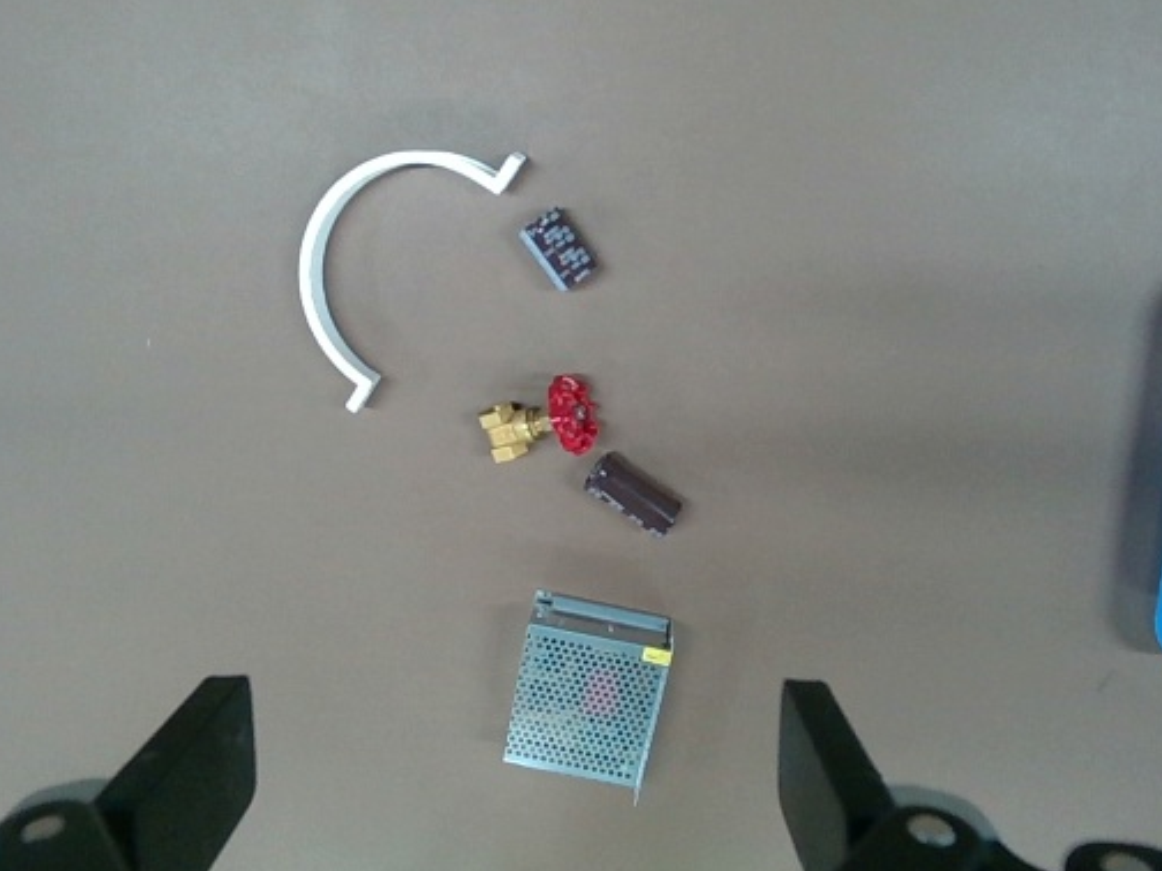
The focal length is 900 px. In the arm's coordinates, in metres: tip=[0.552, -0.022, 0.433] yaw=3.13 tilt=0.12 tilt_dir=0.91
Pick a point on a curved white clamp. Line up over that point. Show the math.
Curved white clamp: at (496, 180)
Going straight down, the gripper lands at: (603, 365)
Error right in the picture ≈ -0.062 m
Error up in the picture ≈ 0.120 m
Picture right, in the arm's axes = (cos(yaw), sin(yaw)) = (cos(3.13), sin(3.13)) = (-1.000, 0.012)
Picture up, in the arm's axes = (-sin(yaw), cos(yaw)) = (-0.012, -1.000)
Move = error right * picture right + error up * picture up = -0.062 * (-1.000, 0.012) + 0.120 * (-0.012, -1.000) = (0.061, -0.121) m
New position = tip + move = (0.552, -0.022) + (0.061, -0.121) = (0.613, -0.143) m
Length of the move = sqrt(0.061^2 + (-0.121)^2) = 0.136 m
Lined up before the move (within 0.02 m)? 0.136 >= 0.02, so no
